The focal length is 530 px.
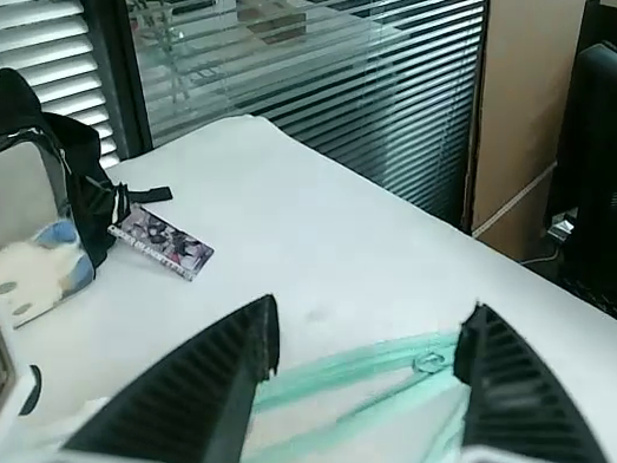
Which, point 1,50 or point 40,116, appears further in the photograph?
point 1,50

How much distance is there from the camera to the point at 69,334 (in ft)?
1.568

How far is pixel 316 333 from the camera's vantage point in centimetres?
48.3

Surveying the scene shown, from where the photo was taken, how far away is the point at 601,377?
1.477 feet

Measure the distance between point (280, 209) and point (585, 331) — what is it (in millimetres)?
337

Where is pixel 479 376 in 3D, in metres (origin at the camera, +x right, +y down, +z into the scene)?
(0.032, 0.027, 0.100)

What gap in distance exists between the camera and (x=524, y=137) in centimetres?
121.5

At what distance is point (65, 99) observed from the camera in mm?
635

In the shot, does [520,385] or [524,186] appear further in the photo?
[524,186]

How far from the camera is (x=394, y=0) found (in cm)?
92.1

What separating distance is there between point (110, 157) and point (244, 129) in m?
0.187

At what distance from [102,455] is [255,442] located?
0.348m

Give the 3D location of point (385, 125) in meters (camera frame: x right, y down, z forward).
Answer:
(0.154, -0.212, 1.064)

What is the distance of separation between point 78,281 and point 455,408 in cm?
35.4

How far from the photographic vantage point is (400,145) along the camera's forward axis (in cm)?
112.8

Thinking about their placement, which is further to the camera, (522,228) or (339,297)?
(522,228)

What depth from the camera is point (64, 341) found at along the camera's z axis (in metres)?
0.472
